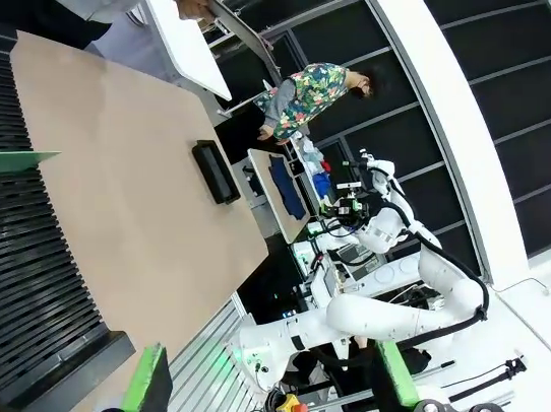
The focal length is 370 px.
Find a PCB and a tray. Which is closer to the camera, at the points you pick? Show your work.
PCB: pixel (0, 163), depth ≈ 29.0 cm
Tray: pixel (215, 172), depth ≈ 99.9 cm
Comparison: 29.0 < 99.9
Answer: PCB
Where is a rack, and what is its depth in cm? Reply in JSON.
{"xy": [8, 264], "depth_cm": 29.7}
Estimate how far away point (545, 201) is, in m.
4.299
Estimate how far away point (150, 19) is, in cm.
108.8
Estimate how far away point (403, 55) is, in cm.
423.5
